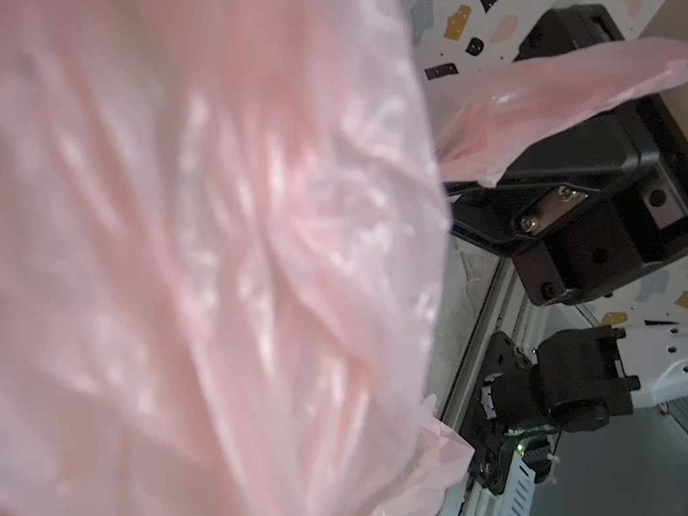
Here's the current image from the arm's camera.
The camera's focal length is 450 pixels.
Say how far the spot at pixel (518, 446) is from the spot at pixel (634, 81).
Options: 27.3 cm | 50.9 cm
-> 50.9 cm
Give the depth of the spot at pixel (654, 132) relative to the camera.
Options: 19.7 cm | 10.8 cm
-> 19.7 cm
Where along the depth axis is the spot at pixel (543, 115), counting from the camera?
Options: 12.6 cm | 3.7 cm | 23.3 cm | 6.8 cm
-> 12.6 cm
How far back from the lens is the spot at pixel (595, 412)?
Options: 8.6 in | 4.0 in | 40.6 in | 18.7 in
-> 18.7 in
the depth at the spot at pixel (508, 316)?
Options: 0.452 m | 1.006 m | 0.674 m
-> 0.674 m
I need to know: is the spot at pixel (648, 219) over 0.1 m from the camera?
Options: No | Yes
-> Yes
